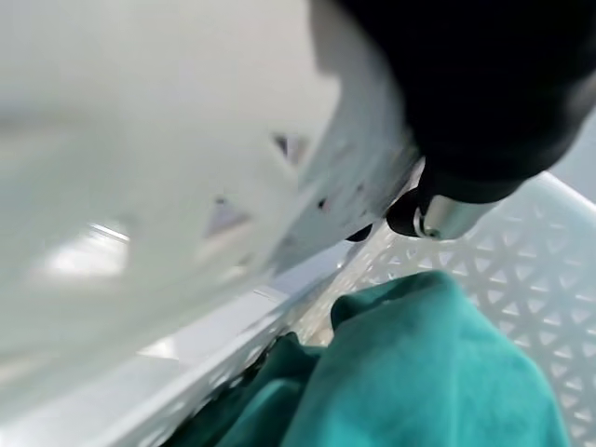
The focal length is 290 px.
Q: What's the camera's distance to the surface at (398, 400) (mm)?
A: 73
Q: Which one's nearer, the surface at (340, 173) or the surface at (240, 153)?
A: surface at (240, 153)
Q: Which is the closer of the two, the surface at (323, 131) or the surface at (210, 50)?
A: surface at (210, 50)
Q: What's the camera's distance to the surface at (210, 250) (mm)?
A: 75
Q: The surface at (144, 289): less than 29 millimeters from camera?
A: no
